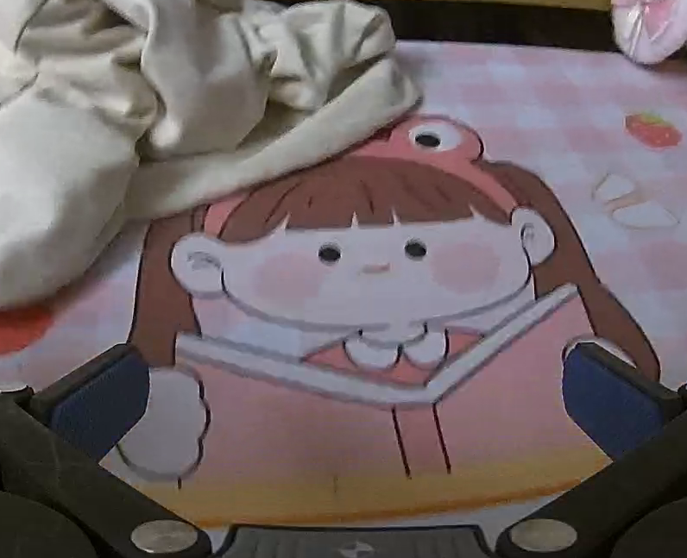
### How far does pixel [48, 127] lie from the point of view of this shot, in cm? Round it. Digits only.
25

### How far does pixel [153, 71] lie from the point of view of this shot, in cm? Round it. Digits only.
26

### How far does pixel [303, 15] lie from the point of view of this shot, in cm? Round it. Digits only.
32

### How far does pixel [532, 79] lie from the point of view of this shot, in cm? Round it. Digits only.
39

### How far does pixel [379, 216] lie from the point of view of this shot, in cm? Round it. Digits only.
29

